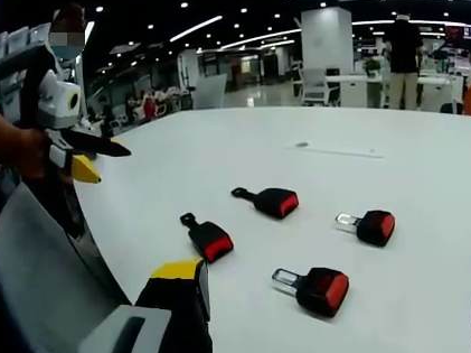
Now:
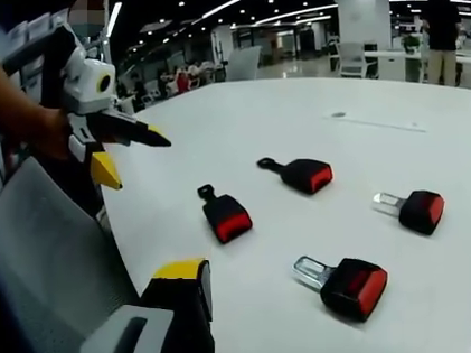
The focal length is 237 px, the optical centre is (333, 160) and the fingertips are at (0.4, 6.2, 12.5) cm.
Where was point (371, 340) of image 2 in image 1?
[342, 332]
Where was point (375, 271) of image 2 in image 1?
[338, 276]
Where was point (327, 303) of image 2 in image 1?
[301, 303]
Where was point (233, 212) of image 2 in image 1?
[216, 236]
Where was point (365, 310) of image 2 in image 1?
[332, 307]
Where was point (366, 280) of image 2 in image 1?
[331, 283]
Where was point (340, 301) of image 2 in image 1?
[312, 299]
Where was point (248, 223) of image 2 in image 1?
[230, 245]
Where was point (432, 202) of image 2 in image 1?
[384, 219]
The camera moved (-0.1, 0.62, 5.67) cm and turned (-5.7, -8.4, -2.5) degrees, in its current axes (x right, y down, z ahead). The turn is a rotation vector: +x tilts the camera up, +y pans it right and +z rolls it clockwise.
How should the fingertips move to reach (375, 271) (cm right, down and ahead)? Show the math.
In image 1: (338, 276)
Lens distortion: too large to triangulate
Estimated depth ≈ 19.2 cm
Right of the camera ≈ 3.7 cm
Down from the camera ≈ 10.0 cm
Offset = (right, down, depth) − fingertips = (3.7, 10.0, 19.2) − (0.4, 6.2, 12.5) = (3.3, 3.8, 6.7) cm
Between the fingers? no
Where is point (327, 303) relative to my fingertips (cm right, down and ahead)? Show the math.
In image 1: (301, 303)
Lens distortion: too large to triangulate
Estimated depth ≈ 18.2 cm
Right of the camera ≈ -0.6 cm
Down from the camera ≈ 12.7 cm
Offset = (right, down, depth) − fingertips = (-0.6, 12.7, 18.2) − (0.4, 6.2, 12.5) = (-1.0, 6.5, 5.7) cm
Between the fingers? no
